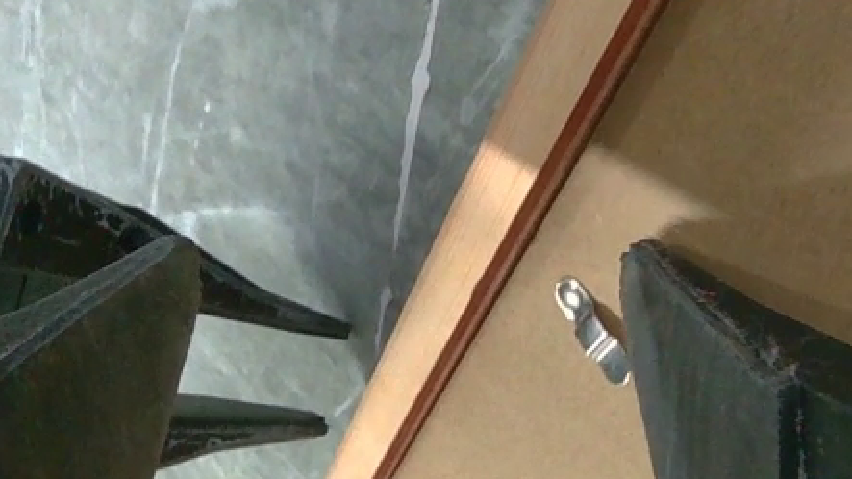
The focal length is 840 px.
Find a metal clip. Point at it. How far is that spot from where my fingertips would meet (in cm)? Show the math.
Where the fingertips would meet: pixel (409, 257), depth: about 14.9 cm
Metal clip: pixel (599, 347), depth: about 16.4 cm
Forward = object depth - fingertip depth = 16.4 - 14.9 = 1.5 cm
Right of the fingertips: about 3.7 cm
Down from the fingertips: about 2.0 cm
Total distance = sqrt(forward^2 + right^2 + down^2) = sqrt(1.5^2 + 3.7^2 + 2.0^2) = 4.5 cm
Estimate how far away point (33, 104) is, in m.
0.444
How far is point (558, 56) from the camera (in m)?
0.147
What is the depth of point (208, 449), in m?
0.214
